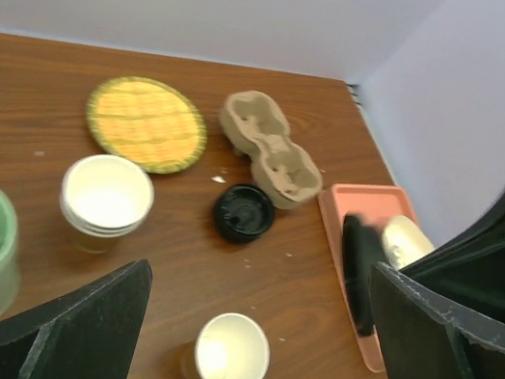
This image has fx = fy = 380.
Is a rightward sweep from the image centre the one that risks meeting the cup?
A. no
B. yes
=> A. no
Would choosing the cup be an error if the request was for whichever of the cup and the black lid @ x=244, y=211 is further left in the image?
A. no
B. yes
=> A. no
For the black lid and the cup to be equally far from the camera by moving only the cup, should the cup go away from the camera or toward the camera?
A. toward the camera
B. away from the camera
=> B. away from the camera
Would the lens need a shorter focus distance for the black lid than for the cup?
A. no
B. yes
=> A. no
